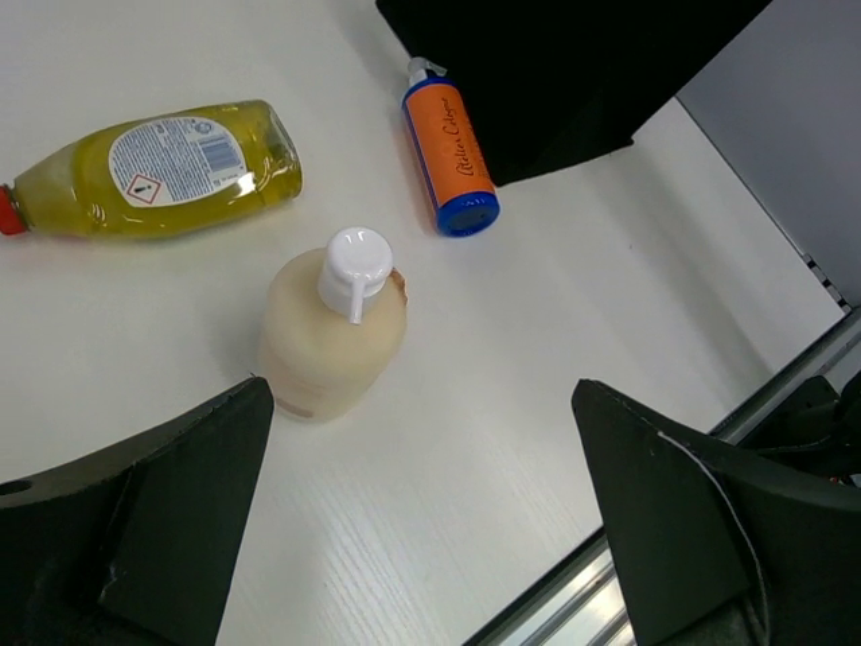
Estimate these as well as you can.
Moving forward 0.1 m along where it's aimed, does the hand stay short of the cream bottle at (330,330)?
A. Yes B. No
B. No
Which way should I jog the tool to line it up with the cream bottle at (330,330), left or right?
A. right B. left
B. left
